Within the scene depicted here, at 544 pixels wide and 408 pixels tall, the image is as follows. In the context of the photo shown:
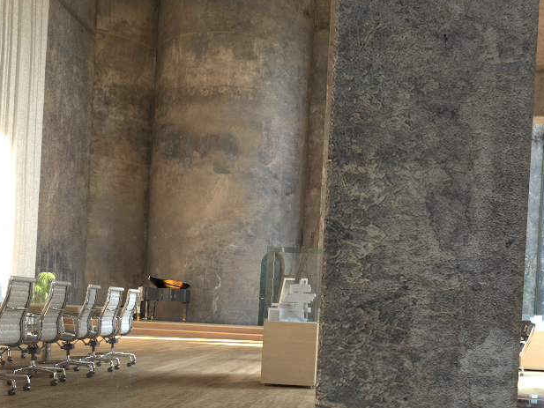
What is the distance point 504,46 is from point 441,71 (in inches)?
5.8

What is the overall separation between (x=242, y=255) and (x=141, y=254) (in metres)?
3.77

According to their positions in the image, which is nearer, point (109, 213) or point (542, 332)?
point (542, 332)

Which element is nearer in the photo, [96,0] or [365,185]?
[365,185]

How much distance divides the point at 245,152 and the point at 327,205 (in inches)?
864

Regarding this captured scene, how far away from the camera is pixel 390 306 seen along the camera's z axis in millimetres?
1694

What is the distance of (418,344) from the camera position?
1.68m

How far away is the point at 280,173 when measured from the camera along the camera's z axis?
2404 cm

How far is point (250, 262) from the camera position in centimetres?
2327

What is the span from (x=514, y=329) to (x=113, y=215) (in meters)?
23.3

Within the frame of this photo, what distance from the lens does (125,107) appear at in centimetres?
2495

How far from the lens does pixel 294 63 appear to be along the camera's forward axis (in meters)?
24.7

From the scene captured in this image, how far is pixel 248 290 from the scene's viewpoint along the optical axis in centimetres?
2314

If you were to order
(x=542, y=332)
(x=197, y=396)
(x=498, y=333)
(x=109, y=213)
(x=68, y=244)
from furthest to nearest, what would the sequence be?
1. (x=109, y=213)
2. (x=68, y=244)
3. (x=542, y=332)
4. (x=197, y=396)
5. (x=498, y=333)

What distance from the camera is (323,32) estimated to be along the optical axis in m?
25.8

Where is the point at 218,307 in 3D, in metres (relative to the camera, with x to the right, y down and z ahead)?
(-1.60, 3.08, 22.94)

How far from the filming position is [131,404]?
20.9 ft

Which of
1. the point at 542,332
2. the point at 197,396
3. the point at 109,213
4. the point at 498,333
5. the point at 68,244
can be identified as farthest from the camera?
the point at 109,213

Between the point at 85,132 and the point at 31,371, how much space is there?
55.3ft

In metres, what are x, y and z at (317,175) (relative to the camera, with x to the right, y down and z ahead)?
(1.48, -0.88, 25.16)

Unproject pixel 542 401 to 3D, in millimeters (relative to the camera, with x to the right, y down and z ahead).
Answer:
(2254, 1627, 6189)

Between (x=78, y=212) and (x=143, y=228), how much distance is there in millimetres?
2588

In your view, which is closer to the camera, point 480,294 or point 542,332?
point 480,294
